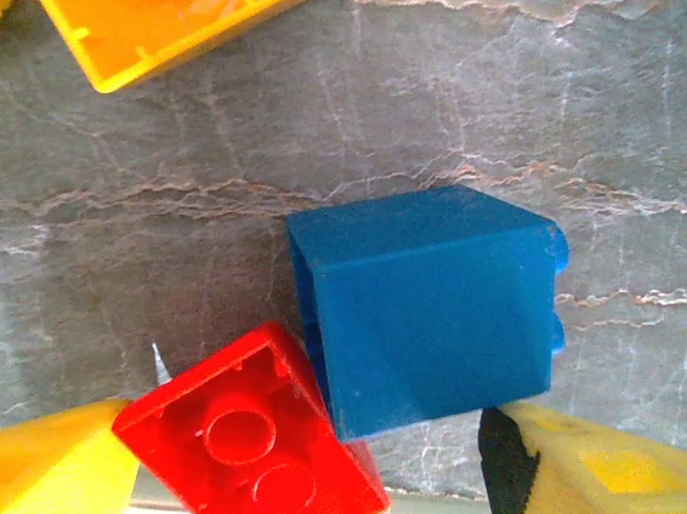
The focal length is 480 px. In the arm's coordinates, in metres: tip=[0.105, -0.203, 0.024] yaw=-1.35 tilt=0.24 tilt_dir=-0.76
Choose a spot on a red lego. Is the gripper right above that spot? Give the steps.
Red lego: at (237, 435)
Spot straight below the gripper: (305, 426)
Error right in the picture: about -0.013 m
Error up in the picture: about 0.003 m
Picture right, in the arm's axes = (cos(yaw), sin(yaw)) = (cos(-1.35), sin(-1.35)) = (0.219, -0.976)
Picture up, in the arm's axes = (-sin(yaw), cos(yaw)) = (0.976, 0.219)
Move = error right * picture right + error up * picture up = -0.013 * (0.219, -0.976) + 0.003 * (0.976, 0.219) = (0.000, 0.013) m
Target = tip + move = (0.105, -0.203) + (0.000, 0.013) = (0.105, -0.190) m
Distance to move = sqrt(0.000^2 + 0.013^2) = 0.013 m
Lined up (within 0.02 m)? 0.013 < 0.02, so yes
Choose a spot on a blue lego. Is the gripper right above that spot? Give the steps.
Blue lego: at (425, 287)
Spot straight below the gripper: (305, 426)
Error right in the picture: about 0.017 m
Error up in the picture: about 0.034 m
Picture right, in the arm's axes = (cos(yaw), sin(yaw)) = (cos(-1.35), sin(-1.35)) = (0.219, -0.976)
Picture up, in the arm's axes = (-sin(yaw), cos(yaw)) = (0.976, 0.219)
Move = error right * picture right + error up * picture up = 0.017 * (0.219, -0.976) + 0.034 * (0.976, 0.219) = (0.037, -0.009) m
Target = tip + move = (0.105, -0.203) + (0.037, -0.009) = (0.142, -0.212) m
Distance to move = sqrt(0.037^2 + (-0.009)^2) = 0.038 m
Lined up (within 0.02 m)? 0.038 >= 0.02, so no
